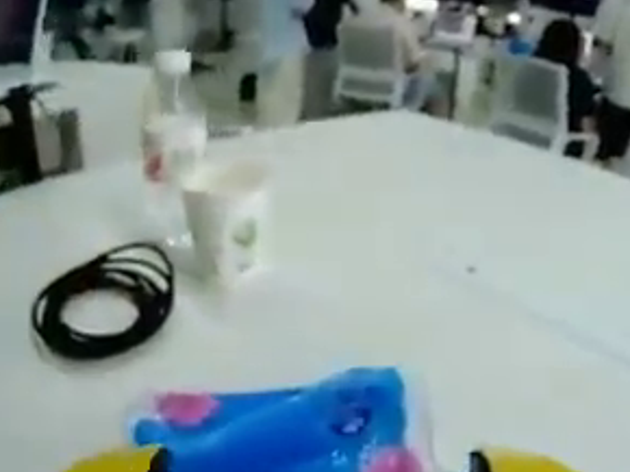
Input: In a Cartesian frame with y pointing up over the image, would subtracting the y of the paper cup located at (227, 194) from the y of the wet-wipe pack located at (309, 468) give a positive or negative number?
1: negative 2: positive
Output: 1
Input: Reading the picture as a north-up map, is the paper cup further north than the wet-wipe pack?
1: no 2: yes
Output: 2
